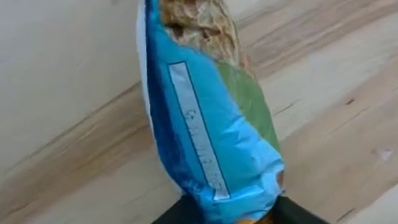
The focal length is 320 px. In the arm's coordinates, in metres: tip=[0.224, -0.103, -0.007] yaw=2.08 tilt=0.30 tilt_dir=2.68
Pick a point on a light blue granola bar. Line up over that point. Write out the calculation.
Light blue granola bar: at (212, 141)
Spot straight below the gripper: (234, 210)
Error right in the picture ≈ -0.015 m
Error up in the picture ≈ 0.028 m
Picture right, in the arm's axes = (cos(yaw), sin(yaw)) = (cos(2.08), sin(2.08)) = (-0.487, 0.873)
Picture up, in the arm's axes = (-sin(yaw), cos(yaw)) = (-0.873, -0.487)
Move = error right × picture right + error up × picture up = -0.015 × (-0.487, 0.873) + 0.028 × (-0.873, -0.487) = (-0.017, -0.027) m
Target = tip + move = (0.224, -0.103) + (-0.017, -0.027) = (0.207, -0.130) m
Distance to move = √((-0.017)² + (-0.027)²) = 0.032 m
Lined up to begin with (within 0.02 m)? 0.032 ≥ 0.02, so no
